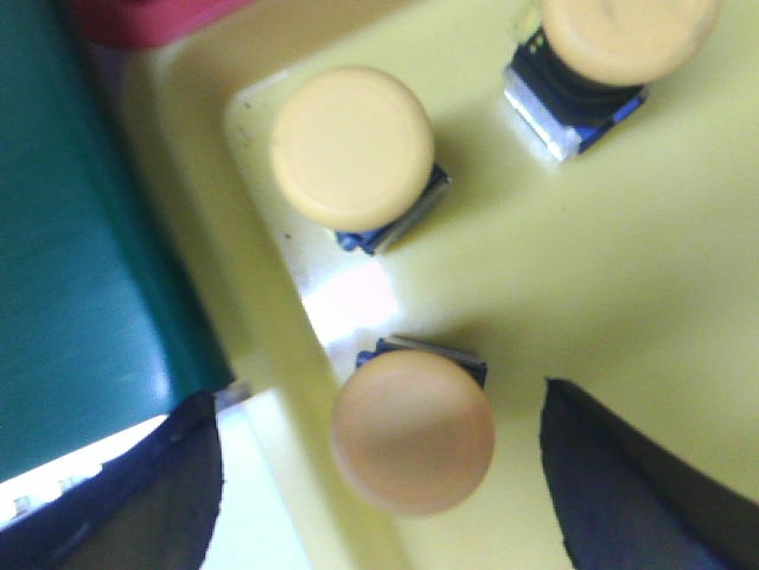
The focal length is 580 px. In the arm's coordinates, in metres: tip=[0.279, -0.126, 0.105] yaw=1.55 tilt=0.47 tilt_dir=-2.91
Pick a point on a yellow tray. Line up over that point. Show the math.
Yellow tray: pixel (601, 270)
Where the gripper would land: (400, 416)
Error right in the picture: about 0.064 m
Error up in the picture: about 0.039 m
Picture right, in the arm's axes = (cos(yaw), sin(yaw)) = (cos(1.55), sin(1.55)) = (0.021, 1.000)
Picture up, in the arm's axes = (-sin(yaw), cos(yaw)) = (-1.000, 0.021)
Move = error right * picture right + error up * picture up = 0.064 * (0.021, 1.000) + 0.039 * (-1.000, 0.021) = (-0.038, 0.065) m
Goal = tip + move = (0.279, -0.126) + (-0.038, 0.065) = (0.241, -0.061) m
Distance to move = sqrt((-0.038)^2 + 0.065^2) = 0.075 m
Lined up already (within 0.02 m)? 0.075 >= 0.02, so no
